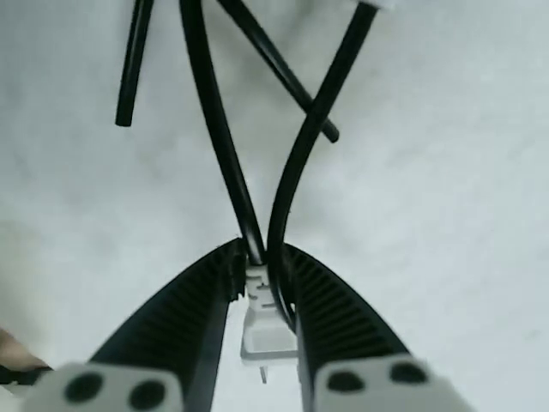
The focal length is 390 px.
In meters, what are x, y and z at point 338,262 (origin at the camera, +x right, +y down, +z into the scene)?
(0.028, 0.025, 0.159)

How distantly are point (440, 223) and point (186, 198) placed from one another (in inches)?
3.81

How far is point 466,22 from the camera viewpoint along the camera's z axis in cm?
11.5

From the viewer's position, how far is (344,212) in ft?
0.485

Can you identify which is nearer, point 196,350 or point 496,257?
point 196,350

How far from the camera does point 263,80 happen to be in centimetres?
12.5

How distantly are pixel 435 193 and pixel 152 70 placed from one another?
107mm

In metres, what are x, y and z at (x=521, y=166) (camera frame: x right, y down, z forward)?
(0.087, -0.012, 0.136)

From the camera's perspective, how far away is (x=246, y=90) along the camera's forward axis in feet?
0.418

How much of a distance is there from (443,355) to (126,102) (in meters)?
0.173

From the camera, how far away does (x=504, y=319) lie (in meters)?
0.169

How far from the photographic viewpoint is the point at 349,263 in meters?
0.159

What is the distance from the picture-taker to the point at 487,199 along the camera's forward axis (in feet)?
0.468

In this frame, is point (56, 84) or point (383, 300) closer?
point (56, 84)

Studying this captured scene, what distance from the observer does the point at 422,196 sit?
14.3 centimetres

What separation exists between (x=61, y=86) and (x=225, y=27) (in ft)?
0.192

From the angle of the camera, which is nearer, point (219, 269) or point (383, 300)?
point (219, 269)
